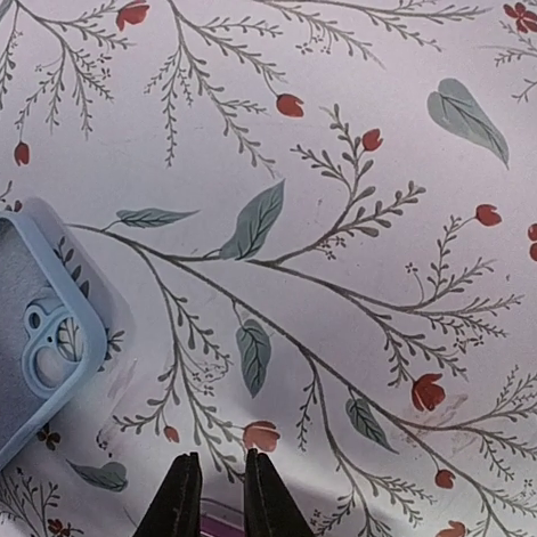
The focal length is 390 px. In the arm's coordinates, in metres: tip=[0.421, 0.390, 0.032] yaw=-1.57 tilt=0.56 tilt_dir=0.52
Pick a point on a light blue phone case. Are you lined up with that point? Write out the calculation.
Light blue phone case: at (11, 341)
Spot straight below the gripper: (220, 470)
Gap right in the image: about -0.093 m
Gap up in the image: about 0.028 m
Image right, in the arm's axes = (cos(yaw), sin(yaw)) = (cos(-1.57), sin(-1.57)) = (0.001, -1.000)
Image up, in the arm's axes = (-sin(yaw), cos(yaw)) = (1.000, 0.001)
Move = gap right * image right + gap up * image up = -0.093 * (0.001, -1.000) + 0.028 * (1.000, 0.001) = (0.028, 0.093) m
Target = tip + move = (0.421, 0.390) + (0.028, 0.093) = (0.449, 0.483) m
Distance to move = sqrt(0.028^2 + 0.093^2) = 0.097 m
Lined up (within 0.02 m)? 0.097 >= 0.02, so no
